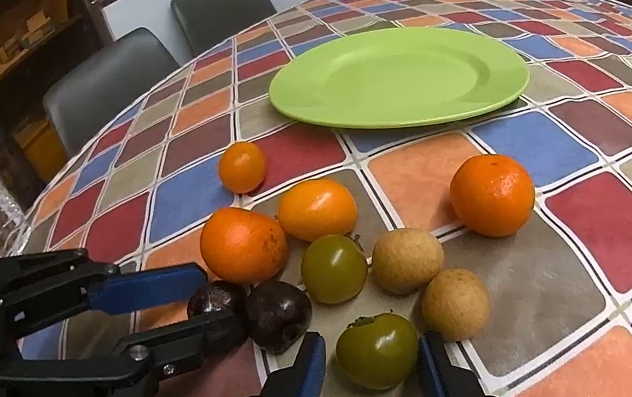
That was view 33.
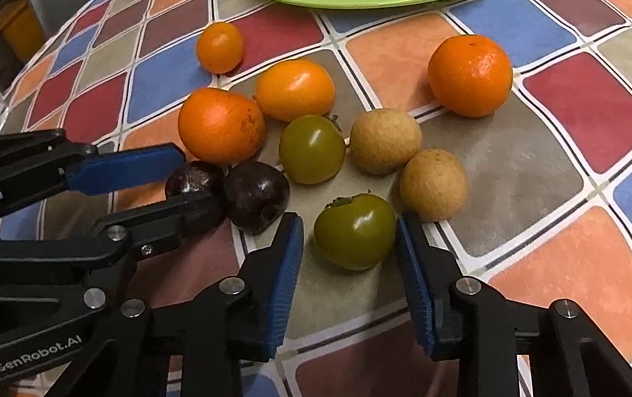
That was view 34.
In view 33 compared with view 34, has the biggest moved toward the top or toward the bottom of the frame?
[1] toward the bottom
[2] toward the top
[1] toward the bottom
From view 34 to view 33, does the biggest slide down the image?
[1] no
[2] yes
[2] yes
